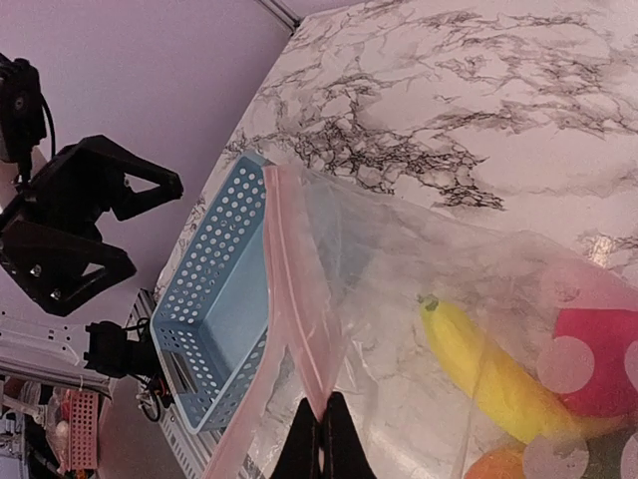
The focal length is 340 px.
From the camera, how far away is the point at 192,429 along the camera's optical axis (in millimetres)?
321

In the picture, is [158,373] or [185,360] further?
[158,373]

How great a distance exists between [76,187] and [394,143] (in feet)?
1.07

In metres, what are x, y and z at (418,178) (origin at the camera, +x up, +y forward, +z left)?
(0.062, 0.346, -0.112)

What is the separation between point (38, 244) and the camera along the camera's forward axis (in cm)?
13.9

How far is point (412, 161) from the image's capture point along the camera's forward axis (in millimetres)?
357

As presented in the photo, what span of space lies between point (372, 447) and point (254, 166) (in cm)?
35.9

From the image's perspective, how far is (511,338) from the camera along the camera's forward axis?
0.767 feet

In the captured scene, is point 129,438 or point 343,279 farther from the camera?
point 129,438

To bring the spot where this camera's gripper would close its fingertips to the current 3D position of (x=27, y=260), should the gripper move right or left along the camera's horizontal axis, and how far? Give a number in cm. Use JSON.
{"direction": "left", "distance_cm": 15.4}

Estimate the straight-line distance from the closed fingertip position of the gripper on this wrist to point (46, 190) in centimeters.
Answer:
19.6

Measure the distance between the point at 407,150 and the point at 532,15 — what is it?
246 mm

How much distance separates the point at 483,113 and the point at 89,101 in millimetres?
665

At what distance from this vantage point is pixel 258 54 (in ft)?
2.38

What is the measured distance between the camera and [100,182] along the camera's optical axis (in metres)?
0.21

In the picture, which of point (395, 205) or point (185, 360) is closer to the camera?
point (395, 205)

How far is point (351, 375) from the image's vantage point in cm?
31.4

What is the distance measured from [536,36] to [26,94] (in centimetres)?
47.0

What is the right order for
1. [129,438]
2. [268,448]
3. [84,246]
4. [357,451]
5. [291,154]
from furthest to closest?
1. [129,438]
2. [291,154]
3. [268,448]
4. [84,246]
5. [357,451]

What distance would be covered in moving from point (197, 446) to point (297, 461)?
482 mm

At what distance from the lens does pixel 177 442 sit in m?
0.46

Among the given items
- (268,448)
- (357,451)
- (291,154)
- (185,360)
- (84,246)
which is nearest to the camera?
(357,451)

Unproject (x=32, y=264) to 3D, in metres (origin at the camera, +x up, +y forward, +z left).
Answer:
(-0.015, 0.144, 0.152)

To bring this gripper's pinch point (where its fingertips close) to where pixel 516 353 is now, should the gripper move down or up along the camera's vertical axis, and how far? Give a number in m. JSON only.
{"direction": "down", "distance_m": 0.040}

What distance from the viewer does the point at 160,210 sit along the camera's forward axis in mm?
704

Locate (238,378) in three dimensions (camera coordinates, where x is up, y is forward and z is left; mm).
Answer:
(-137, 310, 70)

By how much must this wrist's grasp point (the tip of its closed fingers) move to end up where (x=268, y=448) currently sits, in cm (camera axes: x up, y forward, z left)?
(-19.4, 25.4, 5.0)
